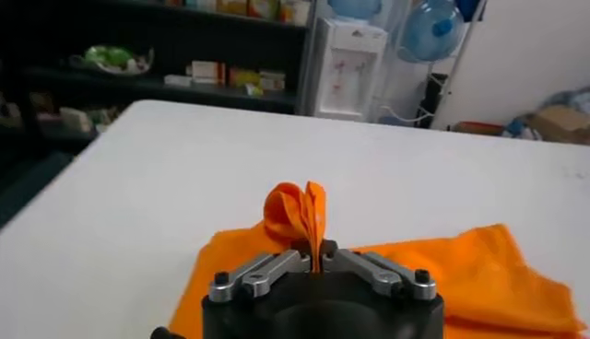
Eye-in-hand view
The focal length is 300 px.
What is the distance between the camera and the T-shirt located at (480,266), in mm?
Approximately 326 mm.
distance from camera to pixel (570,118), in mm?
About 1958 mm.
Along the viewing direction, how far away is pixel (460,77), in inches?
The camera is 78.8 in from pixel (460,77).
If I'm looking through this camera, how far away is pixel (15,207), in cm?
It's roughly 141.8 cm from the lens.
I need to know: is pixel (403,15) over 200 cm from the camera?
No.
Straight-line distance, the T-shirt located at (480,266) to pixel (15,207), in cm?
It's about 188.4 cm.
